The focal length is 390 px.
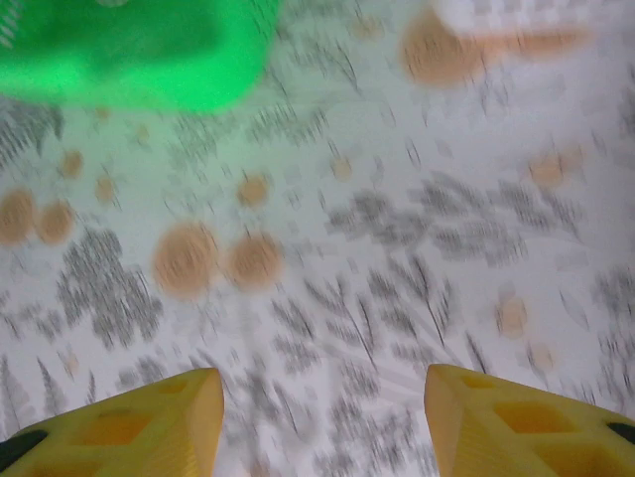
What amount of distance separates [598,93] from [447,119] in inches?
2.39

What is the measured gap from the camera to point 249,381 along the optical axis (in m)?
0.18

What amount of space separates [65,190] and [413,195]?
22.0 cm

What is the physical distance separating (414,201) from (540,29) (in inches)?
3.62

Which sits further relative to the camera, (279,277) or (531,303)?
(279,277)

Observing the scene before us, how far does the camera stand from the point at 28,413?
223 mm

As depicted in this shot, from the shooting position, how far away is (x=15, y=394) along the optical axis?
22.9cm

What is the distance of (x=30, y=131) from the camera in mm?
272

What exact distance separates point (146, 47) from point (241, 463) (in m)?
0.18

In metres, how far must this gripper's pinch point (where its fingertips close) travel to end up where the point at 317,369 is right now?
0.09

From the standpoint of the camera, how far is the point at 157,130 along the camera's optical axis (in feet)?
0.77

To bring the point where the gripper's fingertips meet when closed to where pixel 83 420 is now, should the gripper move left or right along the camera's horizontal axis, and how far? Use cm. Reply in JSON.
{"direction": "left", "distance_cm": 4.3}

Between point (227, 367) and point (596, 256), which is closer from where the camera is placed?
point (596, 256)

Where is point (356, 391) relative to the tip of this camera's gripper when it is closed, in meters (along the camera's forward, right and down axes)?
(0.075, 0.015, 0.031)

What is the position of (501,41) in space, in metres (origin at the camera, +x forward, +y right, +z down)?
(0.178, 0.084, -0.091)

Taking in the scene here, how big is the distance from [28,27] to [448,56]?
0.29 meters

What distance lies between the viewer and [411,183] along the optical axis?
0.18 m

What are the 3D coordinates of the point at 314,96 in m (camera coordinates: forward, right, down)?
(0.204, -0.003, -0.074)

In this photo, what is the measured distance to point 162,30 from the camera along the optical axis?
0.24 meters

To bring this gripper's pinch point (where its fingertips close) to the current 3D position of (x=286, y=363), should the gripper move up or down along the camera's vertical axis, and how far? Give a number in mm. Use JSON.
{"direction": "down", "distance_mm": 23}

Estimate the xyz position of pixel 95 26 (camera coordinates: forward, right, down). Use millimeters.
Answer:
(264, -155, -146)

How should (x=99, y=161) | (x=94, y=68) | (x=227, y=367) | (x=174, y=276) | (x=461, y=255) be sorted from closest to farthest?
(x=94, y=68) < (x=461, y=255) < (x=227, y=367) < (x=174, y=276) < (x=99, y=161)

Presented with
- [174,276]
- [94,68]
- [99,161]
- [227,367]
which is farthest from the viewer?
[99,161]

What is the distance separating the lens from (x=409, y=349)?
0.17m

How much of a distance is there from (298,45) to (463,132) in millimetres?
104

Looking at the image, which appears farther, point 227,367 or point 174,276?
point 174,276

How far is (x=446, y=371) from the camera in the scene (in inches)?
3.31
